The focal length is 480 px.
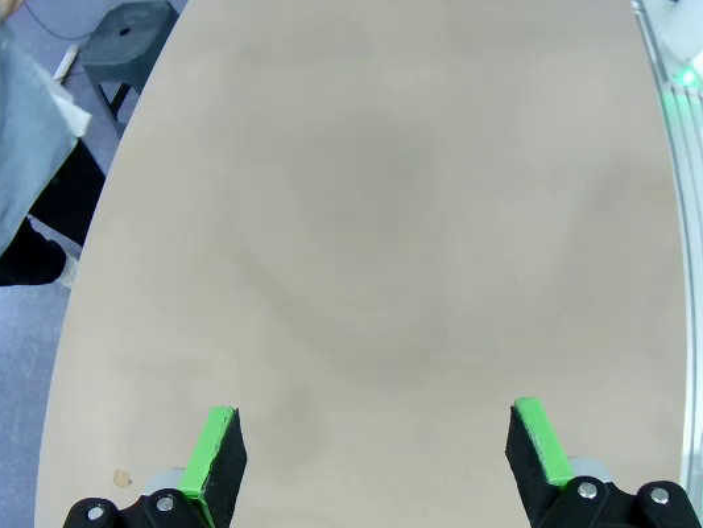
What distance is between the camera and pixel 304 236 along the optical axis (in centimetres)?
42.5

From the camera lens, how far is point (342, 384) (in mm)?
381

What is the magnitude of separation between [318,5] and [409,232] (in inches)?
12.65

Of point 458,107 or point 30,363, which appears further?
point 30,363

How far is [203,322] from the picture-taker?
40.6cm

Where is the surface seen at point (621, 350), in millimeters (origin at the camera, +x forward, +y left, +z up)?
(370, -237, -75)

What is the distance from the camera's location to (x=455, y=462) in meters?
0.353

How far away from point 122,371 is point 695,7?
0.930 meters

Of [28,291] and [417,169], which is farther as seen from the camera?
[28,291]

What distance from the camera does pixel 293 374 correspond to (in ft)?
1.267

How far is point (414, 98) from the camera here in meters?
0.469

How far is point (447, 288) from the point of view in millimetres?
401

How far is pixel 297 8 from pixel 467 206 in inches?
12.98

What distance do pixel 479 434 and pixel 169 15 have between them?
1388mm

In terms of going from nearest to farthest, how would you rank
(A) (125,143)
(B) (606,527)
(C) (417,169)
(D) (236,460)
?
(B) (606,527) → (D) (236,460) → (C) (417,169) → (A) (125,143)

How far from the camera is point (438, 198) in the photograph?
0.429 metres

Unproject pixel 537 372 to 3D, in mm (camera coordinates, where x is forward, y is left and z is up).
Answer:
(371, -154, -90)

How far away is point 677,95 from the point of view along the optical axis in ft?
2.034

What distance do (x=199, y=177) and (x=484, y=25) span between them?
36.4 cm

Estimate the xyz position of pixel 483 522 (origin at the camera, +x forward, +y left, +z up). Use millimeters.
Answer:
(334, -104, -206)

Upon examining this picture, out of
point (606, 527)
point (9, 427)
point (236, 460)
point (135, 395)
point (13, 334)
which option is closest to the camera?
point (606, 527)

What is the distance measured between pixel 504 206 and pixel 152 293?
334mm

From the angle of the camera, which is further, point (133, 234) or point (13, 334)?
point (13, 334)
